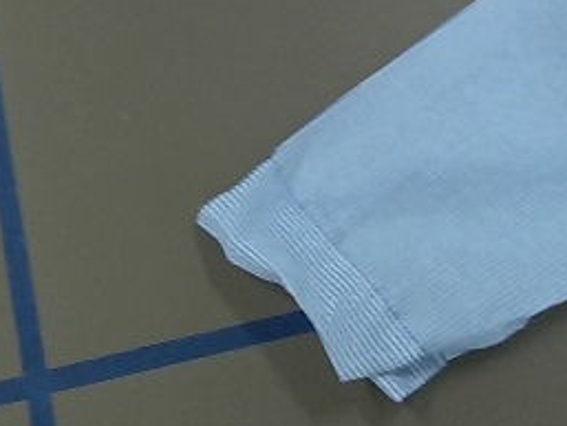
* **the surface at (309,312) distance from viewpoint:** 0.417 metres
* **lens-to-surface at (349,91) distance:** 0.456 metres
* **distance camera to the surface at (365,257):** 0.429 metres
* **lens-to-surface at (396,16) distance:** 0.465 metres
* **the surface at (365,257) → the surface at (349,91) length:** 0.078 metres
